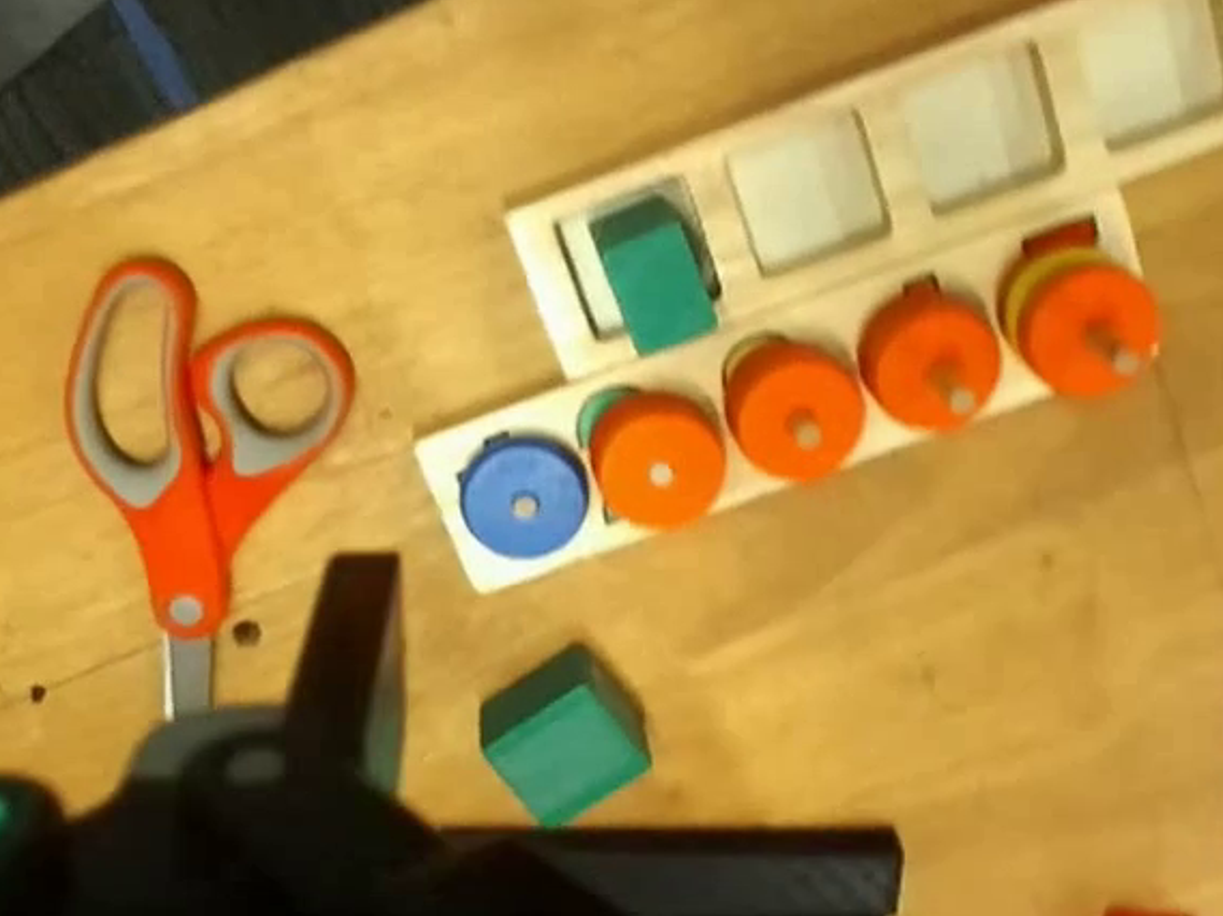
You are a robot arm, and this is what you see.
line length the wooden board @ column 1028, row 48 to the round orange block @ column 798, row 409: 117 millimetres
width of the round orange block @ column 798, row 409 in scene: 40 millimetres
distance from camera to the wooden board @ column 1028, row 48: 433 millimetres
